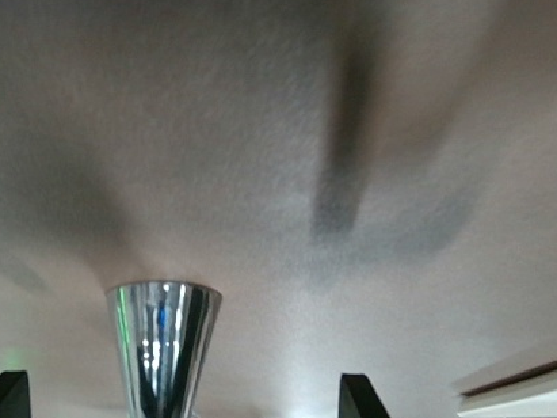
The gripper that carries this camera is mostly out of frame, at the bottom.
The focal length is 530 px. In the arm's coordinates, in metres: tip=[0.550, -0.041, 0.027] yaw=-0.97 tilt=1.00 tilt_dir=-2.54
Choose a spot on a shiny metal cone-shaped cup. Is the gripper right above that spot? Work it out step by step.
Shiny metal cone-shaped cup: at (166, 318)
Going straight down, the gripper lands at: (184, 366)
Error right in the image ≈ -0.005 m
Error up in the image ≈ 0.006 m
Image right, in the arm's axes = (cos(yaw), sin(yaw)) = (cos(-0.97), sin(-0.97)) = (0.565, -0.825)
Image up, in the arm's axes = (-sin(yaw), cos(yaw)) = (0.825, 0.565)
Move = error right × image right + error up × image up = -0.005 × (0.565, -0.825) + 0.006 × (0.825, 0.565) = (0.002, 0.008) m
New position = tip + move = (0.550, -0.041) + (0.002, 0.008) = (0.552, -0.033) m
Distance to move = √(0.002² + 0.008²) = 0.008 m
Lined up (within 0.02 m)? 0.008 < 0.02, so yes
